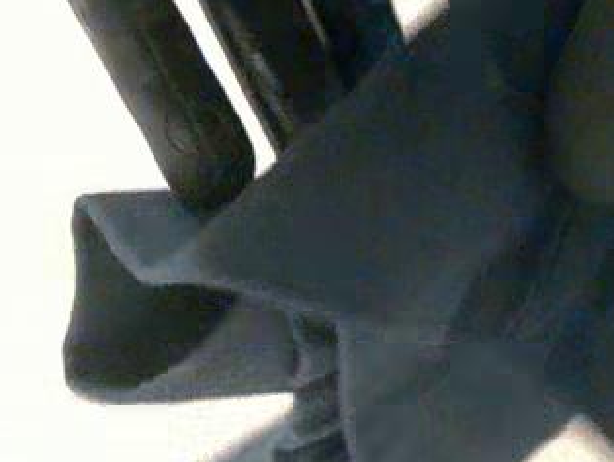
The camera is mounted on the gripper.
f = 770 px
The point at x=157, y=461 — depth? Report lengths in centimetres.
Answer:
54.8
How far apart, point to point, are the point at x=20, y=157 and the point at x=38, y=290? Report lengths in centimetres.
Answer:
9.9
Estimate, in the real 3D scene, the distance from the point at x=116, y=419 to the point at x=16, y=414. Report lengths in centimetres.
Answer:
6.7
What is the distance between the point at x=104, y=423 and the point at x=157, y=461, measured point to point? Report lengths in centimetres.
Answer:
4.5
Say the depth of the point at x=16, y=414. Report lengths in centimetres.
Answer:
56.0
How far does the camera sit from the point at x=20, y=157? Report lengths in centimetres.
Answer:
59.3
